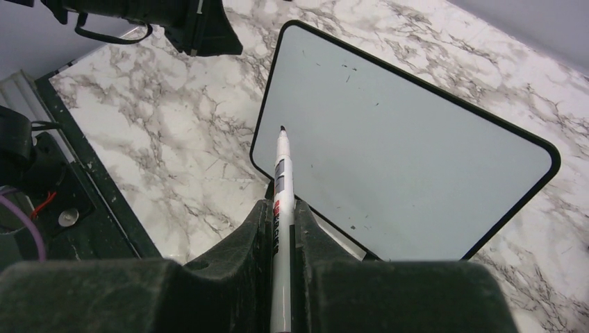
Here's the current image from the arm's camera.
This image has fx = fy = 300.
farther target (the surface at 58,177, the surface at 321,53): The surface at 58,177.
the surface at 414,234 camera range: 331 mm.
farther one between the surface at 445,121 and the surface at 126,63: The surface at 126,63.
the surface at 80,115 camera depth: 544 mm.
range to the surface at 146,116: 533 mm.
